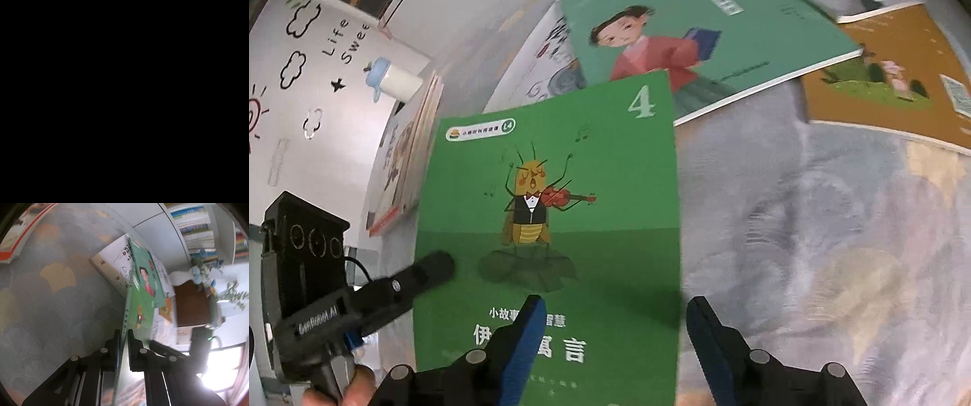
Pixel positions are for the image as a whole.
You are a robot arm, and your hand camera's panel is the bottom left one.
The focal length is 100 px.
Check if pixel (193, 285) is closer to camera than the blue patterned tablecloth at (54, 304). no
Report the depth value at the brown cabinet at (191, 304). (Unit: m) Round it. I'd say 0.53 m.
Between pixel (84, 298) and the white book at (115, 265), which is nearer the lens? The nearer one is pixel (84, 298).
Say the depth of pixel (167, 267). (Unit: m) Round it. Somewhere near 0.56 m.
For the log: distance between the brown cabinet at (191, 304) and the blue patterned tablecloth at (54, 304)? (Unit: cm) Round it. Roughly 70 cm.
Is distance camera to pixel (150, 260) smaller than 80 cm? yes
